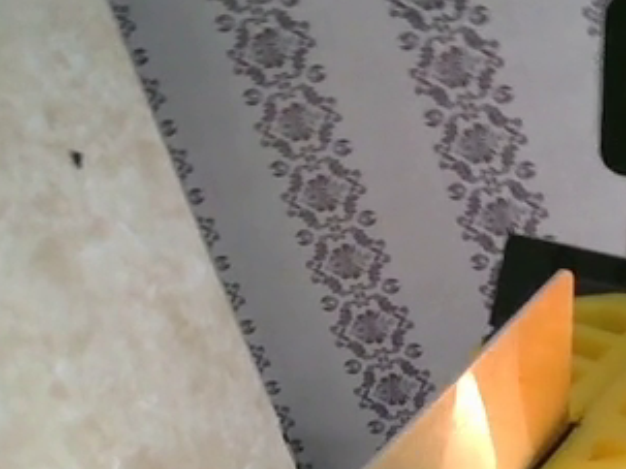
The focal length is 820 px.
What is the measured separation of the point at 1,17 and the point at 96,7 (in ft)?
0.341

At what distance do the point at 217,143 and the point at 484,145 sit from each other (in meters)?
0.216

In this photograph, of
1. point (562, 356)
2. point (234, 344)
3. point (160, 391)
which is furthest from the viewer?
point (234, 344)

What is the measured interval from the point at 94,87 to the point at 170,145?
0.153 m

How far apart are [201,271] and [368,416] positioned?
21.2 cm

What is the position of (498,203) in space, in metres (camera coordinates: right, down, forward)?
(0.146, -0.024, 0.629)

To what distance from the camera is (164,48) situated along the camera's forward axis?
2.212 feet

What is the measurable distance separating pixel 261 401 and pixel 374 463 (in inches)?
21.80

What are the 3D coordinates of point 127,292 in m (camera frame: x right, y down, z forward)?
(-0.111, 0.036, 0.507)

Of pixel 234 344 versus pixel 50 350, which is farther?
pixel 234 344

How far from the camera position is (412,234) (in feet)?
2.148

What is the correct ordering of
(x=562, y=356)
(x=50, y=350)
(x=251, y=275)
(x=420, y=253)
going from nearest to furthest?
(x=562, y=356) → (x=50, y=350) → (x=420, y=253) → (x=251, y=275)

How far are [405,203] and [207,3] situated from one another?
0.718 ft

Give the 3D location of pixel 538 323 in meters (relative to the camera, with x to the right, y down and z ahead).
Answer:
(0.029, 0.011, 0.102)

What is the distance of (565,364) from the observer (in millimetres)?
111

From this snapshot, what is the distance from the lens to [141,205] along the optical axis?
1.810 ft

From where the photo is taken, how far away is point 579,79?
59.0 centimetres

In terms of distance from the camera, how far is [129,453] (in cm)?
45.9

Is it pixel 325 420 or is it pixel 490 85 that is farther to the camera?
pixel 325 420

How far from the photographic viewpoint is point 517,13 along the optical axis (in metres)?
0.593

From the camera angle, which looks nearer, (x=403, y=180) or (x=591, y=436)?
(x=591, y=436)

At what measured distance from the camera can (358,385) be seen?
69.9 centimetres

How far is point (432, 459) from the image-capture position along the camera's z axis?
8.7 cm
